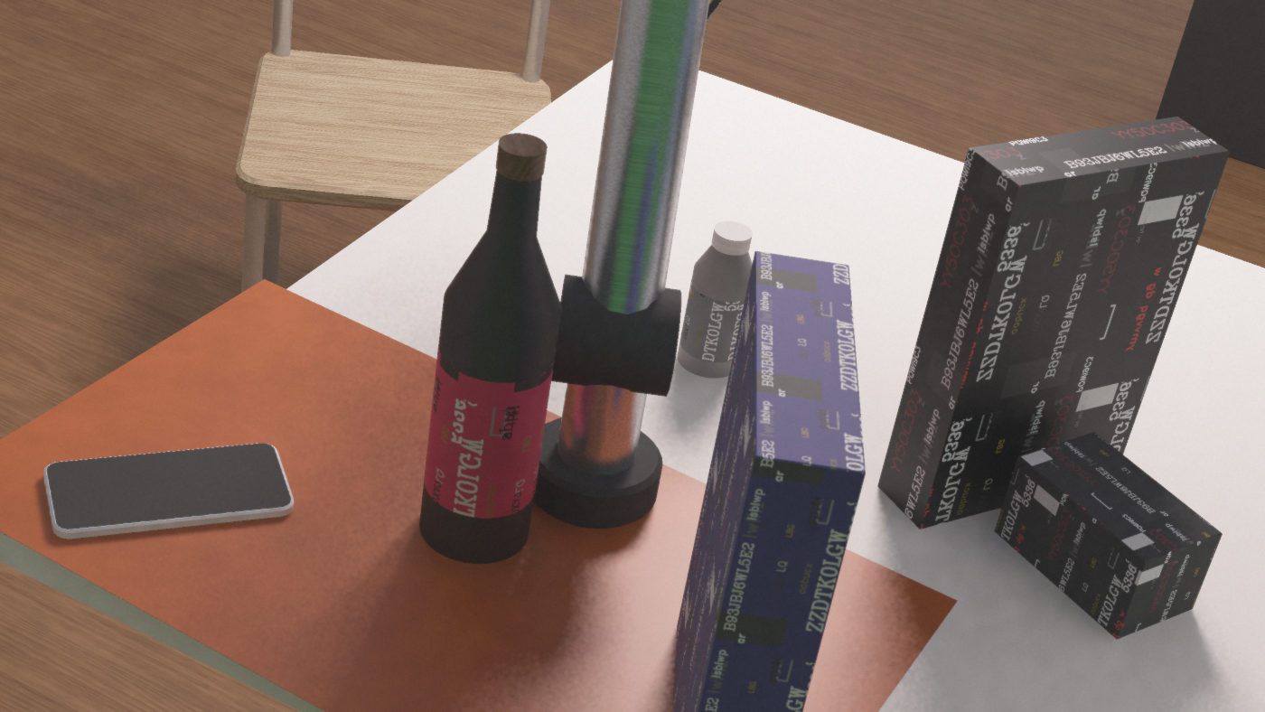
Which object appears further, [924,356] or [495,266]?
[924,356]

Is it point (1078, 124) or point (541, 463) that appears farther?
point (1078, 124)

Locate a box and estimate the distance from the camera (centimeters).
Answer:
[1107,534], 133.8 centimeters

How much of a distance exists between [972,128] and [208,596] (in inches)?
123.28

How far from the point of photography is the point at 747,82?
4.18 meters

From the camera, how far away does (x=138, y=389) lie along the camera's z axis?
1.43 metres

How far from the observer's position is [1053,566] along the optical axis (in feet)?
4.56

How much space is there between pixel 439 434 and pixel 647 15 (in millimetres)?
303

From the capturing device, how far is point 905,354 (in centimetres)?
162.2

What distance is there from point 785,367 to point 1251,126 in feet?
11.16

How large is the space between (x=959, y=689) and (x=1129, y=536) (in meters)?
0.17

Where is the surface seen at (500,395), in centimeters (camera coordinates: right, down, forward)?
(-8.4, 2.5, 124.4)

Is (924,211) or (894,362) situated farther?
(924,211)

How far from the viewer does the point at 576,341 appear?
1.30 meters

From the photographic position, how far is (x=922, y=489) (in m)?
1.41

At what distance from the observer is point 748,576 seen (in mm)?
1008

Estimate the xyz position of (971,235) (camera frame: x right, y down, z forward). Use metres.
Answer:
(0.229, -0.081, 1.316)

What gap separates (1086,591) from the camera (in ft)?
4.49
